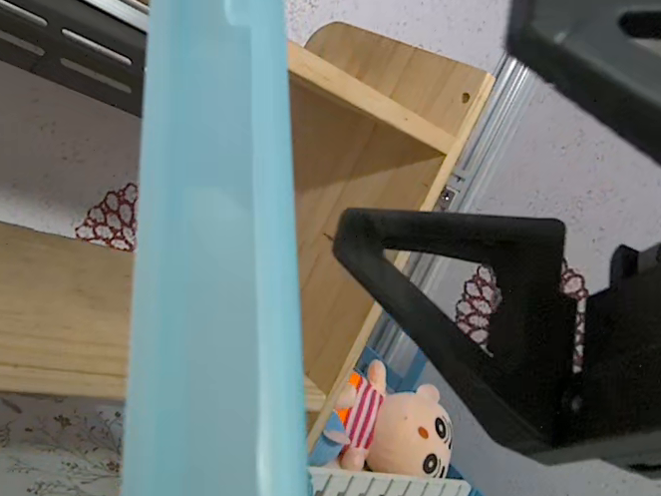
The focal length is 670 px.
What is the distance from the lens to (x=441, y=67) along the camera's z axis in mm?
530

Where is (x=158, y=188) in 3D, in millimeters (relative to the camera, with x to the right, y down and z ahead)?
(-20, -6, 72)

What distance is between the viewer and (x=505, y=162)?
1.05 m

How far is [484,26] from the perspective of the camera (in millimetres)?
970

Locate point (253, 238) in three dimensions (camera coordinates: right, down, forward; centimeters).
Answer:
(-0.9, -0.1, 7.1)

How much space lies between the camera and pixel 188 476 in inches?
2.61

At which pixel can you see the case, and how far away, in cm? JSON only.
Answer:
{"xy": [215, 200], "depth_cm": 7.2}

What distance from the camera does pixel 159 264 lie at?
7.0 cm

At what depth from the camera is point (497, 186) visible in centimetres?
105.3

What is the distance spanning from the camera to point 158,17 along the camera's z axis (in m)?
0.08

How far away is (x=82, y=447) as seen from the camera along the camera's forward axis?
66.2cm
